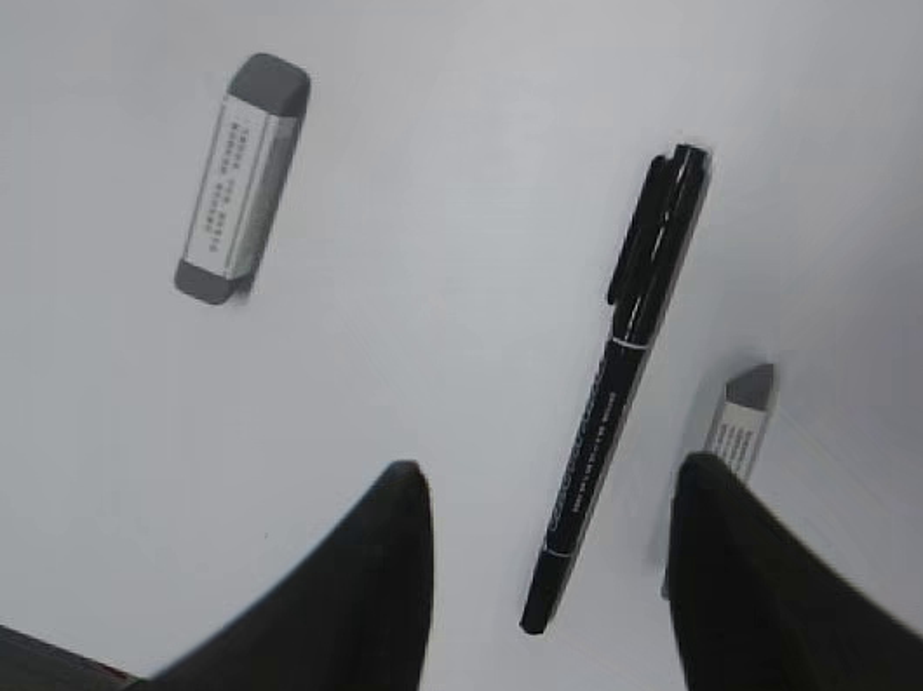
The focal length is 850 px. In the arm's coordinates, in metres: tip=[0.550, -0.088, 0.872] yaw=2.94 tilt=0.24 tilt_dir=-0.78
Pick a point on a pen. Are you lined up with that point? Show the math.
Pen: at (664, 216)
Where the gripper would land: (622, 340)
Error right in the image ≈ 0.009 m
Error up in the image ≈ 0.030 m
Image right, in the arm's axes = (cos(yaw), sin(yaw)) = (cos(2.94), sin(2.94)) = (-0.980, 0.200)
Image up, in the arm's axes = (-sin(yaw), cos(yaw)) = (-0.200, -0.980)
Move = error right × image right + error up × image up = 0.009 × (-0.980, 0.200) + 0.030 × (-0.200, -0.980) = (-0.015, -0.028) m
New position = tip + move = (0.550, -0.088) + (-0.015, -0.028) = (0.535, -0.116) m
Distance to move = √((-0.015)² + (-0.028)²) = 0.032 m
Lined up (within 0.02 m)? 0.032 ≥ 0.02, so no
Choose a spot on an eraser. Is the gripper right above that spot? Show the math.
Eraser: at (265, 103)
Where the gripper would land: (622, 340)
Error right in the image ≈ -0.090 m
Error up in the image ≈ 0.055 m
Image right, in the arm's axes = (cos(yaw), sin(yaw)) = (cos(2.94), sin(2.94)) = (-0.980, 0.200)
Image up, in the arm's axes = (-sin(yaw), cos(yaw)) = (-0.200, -0.980)
Move = error right × image right + error up × image up = -0.090 × (-0.980, 0.200) + 0.055 × (-0.200, -0.980) = (0.077, -0.072) m
New position = tip + move = (0.550, -0.088) + (0.077, -0.072) = (0.627, -0.160) m
Distance to move = √(0.077² + (-0.072)²) = 0.105 m
Lined up (within 0.02 m)? 0.105 ≥ 0.02, so no
